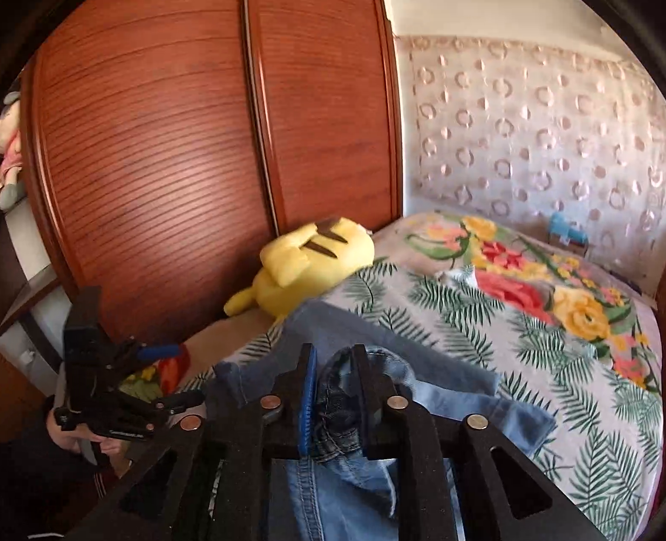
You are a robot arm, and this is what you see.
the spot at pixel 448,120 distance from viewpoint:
166.0 cm
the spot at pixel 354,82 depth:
89.5 cm
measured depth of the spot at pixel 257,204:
82.4 cm
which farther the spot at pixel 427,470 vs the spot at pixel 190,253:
the spot at pixel 190,253
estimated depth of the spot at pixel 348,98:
90.9 cm
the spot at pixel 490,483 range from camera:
3.8 cm
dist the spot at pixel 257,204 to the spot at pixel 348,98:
57.8 cm
